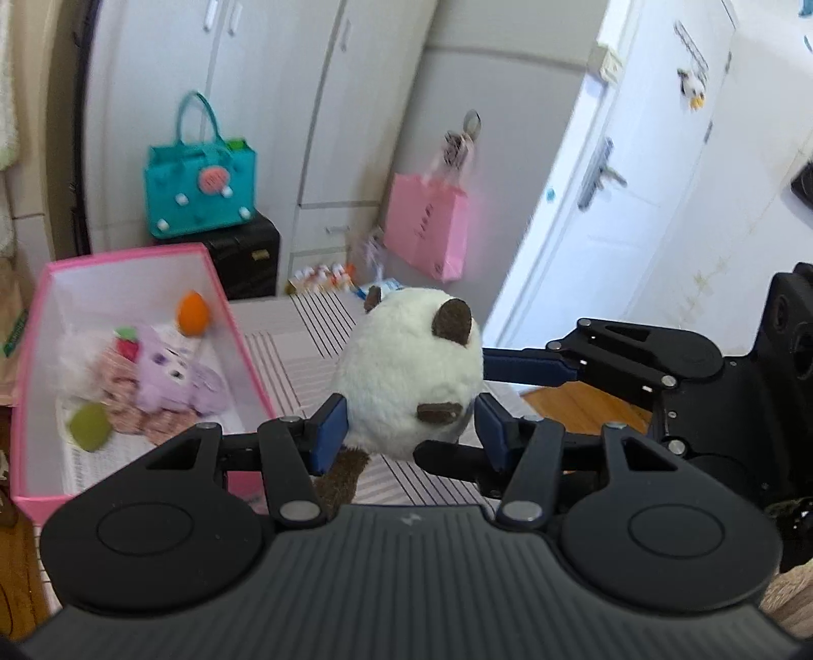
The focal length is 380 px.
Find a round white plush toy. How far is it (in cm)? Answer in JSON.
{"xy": [410, 365], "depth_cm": 13.1}
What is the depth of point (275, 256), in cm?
101.1
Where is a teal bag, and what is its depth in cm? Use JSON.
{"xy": [196, 186], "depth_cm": 77.6}
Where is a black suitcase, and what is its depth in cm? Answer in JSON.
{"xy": [244, 253], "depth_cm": 93.0}
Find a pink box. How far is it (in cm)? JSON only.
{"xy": [128, 287], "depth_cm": 34.7}
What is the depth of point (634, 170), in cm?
99.8
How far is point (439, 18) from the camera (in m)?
1.04
